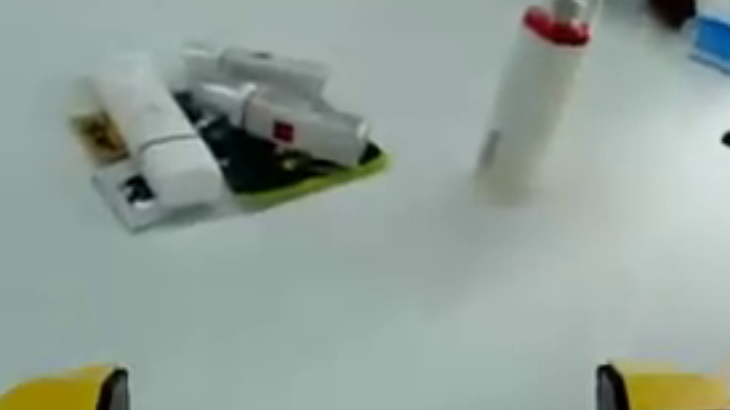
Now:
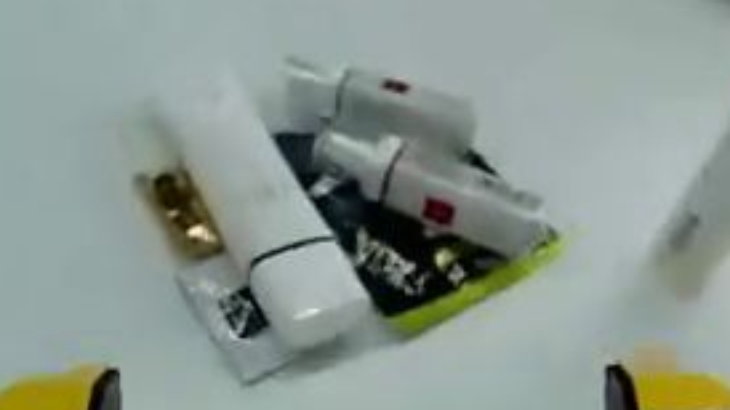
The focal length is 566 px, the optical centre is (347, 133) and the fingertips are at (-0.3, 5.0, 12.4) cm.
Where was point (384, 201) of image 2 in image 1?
[245, 127]
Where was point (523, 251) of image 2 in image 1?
[352, 161]
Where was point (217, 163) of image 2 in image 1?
[124, 100]
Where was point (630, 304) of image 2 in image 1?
[448, 203]
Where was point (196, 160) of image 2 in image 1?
[111, 103]
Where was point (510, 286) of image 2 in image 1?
[343, 183]
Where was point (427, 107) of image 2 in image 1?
[288, 68]
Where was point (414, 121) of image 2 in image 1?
[275, 78]
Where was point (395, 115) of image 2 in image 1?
[261, 76]
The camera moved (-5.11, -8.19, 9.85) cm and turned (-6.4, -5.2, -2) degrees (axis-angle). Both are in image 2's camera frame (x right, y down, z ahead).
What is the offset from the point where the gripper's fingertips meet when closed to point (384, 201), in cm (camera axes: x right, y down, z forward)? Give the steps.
Match in image 1: (245, 127)
Lens distortion: small
Corrected for the turn = (245, 127) rotated by (6.4, 5.2, 2) degrees = (298, 61)
Disparity in y = 61 - 201 = -140 px
Pixels from centre = 61 - 133 = -72 px
Depth = (focal length · move down - pixels from centre · move ahead) / disparity = (566 · (-8.19) - (-72) · 9.85) / (-140) = (-4635.54 - (-709.2)) / (-140) = -3926.34 / (-140) = 28.0 cm
Right of the camera = (x - centre x) · depth / focal length = (384 - 347) · 28.0 / 566 = 1.8 cm
Down from the camera = (y - centre y) · depth / focal length = (201 - 133) · 28.0 / 566 = 3.4 cm
From the fingertips = (right, down, depth) - fingertips = (1.8, 3.4, 28.0) - (-0.3, 5.0, 12.4) = (2.1, -1.6, 15.6) cm
Between the fingers? no
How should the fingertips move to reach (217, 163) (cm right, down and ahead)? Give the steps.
Match in image 1: (124, 100)
Lens distortion: small
Corrected for the turn = (124, 100) rotated by (6.4, 5.2, 2) degrees = (181, 31)
Disparity in y = 31 - 163 = -132 px
Pixels from centre = 31 - 133 = -102 px
Depth = (focal length · move down - pixels from centre · move ahead) / disparity = (566 · (-8.19) - (-102) · 9.85) / (-132) = (-4635.54 - (-1004.7)) / (-132) = -3630.84 / (-132) = 27.5 cm
Right of the camera ≈ -6.5 cm
Down from the camera ≈ 1.5 cm
From the fingertips = (right, down, depth) - fingertips = (-6.5, 1.5, 27.5) - (-0.3, 5.0, 12.4) = (-6.2, -3.5, 15.1) cm
Between the fingers? no
